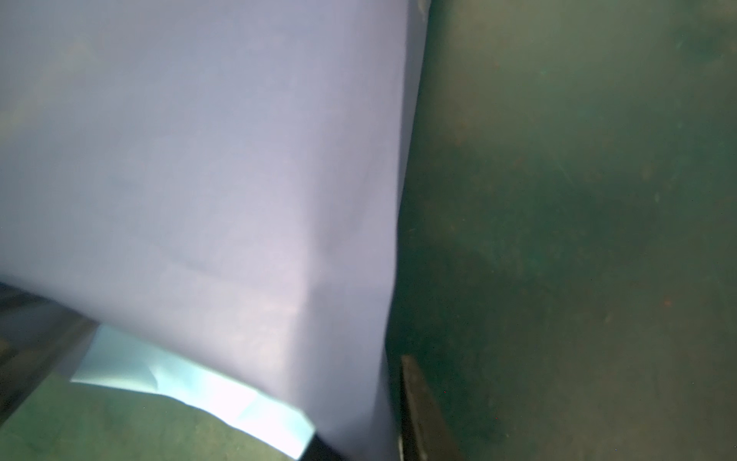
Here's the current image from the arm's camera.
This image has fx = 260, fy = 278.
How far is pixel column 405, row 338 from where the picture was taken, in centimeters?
11.3

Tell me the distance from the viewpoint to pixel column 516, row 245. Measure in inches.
4.3

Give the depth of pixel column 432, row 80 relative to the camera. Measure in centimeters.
12.5

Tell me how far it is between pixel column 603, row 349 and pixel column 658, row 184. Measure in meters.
0.065

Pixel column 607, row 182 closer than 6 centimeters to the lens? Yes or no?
No.

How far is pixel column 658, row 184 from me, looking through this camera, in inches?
4.0

